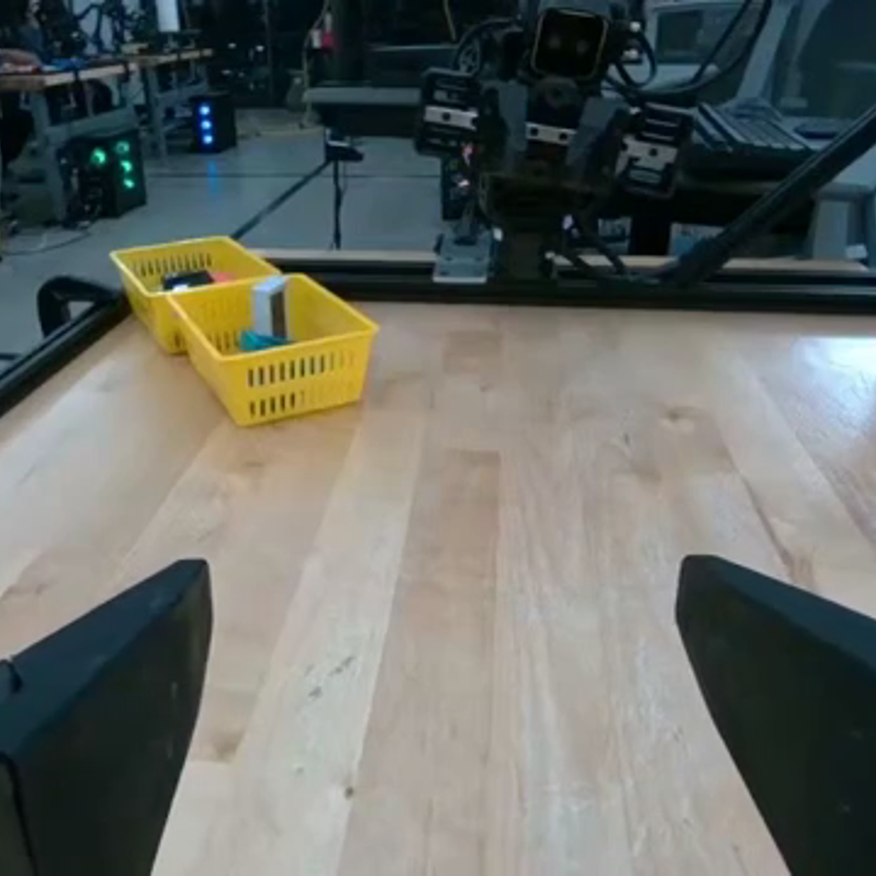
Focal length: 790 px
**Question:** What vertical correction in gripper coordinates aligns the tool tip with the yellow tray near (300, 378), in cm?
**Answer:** 8.0 cm down

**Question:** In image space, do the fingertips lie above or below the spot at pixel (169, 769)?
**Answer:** above

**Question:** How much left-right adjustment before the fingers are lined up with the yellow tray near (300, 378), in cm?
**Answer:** 5.7 cm to the left

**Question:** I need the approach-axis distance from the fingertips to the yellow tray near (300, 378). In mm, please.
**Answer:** 409 mm

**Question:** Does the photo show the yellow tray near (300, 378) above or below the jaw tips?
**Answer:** above

